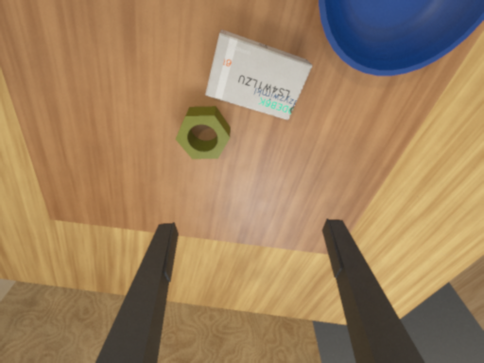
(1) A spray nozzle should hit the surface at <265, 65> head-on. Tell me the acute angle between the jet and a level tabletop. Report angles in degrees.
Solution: Roughly 90 degrees.
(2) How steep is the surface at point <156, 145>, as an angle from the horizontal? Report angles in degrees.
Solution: Roughly 0 degrees.
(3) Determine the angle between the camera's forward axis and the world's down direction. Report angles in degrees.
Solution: Roughly 37 degrees.
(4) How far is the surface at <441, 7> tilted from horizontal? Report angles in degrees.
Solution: Roughly 42 degrees.
